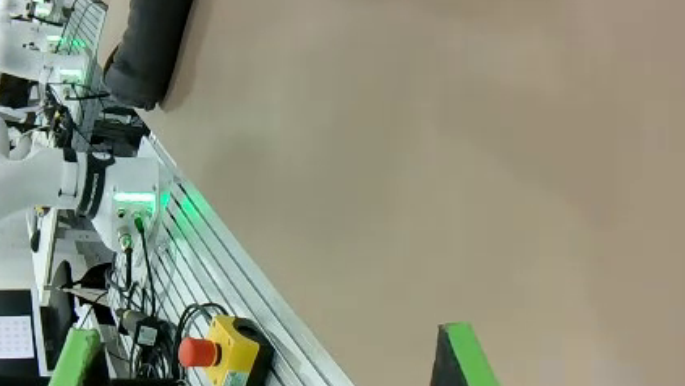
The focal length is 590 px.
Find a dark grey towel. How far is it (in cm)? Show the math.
Location: (153, 17)
Endpoints: (128, 16), (184, 33)
Apparent size = √((184 − 128)² + (33 − 16)²) = 59 px
Actual size ≈ 7.3 cm
Depth = focal length × actual size ÷ apparent size = 590 × 7.3 ÷ 59 = 73.0 cm
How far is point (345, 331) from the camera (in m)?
0.371
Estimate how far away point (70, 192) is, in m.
1.039
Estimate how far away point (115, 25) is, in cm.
105.9
